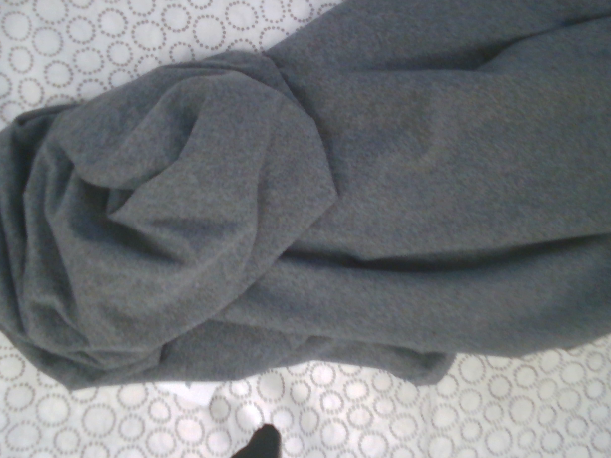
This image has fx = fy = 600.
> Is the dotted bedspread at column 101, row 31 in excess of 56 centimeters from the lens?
no
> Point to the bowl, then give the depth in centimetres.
The camera can't see the bowl from here.
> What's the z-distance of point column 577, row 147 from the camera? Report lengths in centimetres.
about 31.4 centimeters
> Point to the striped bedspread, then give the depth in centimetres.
This photo doesn't show any striped bedspread.
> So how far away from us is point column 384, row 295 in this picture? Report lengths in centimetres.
about 30.3 centimeters
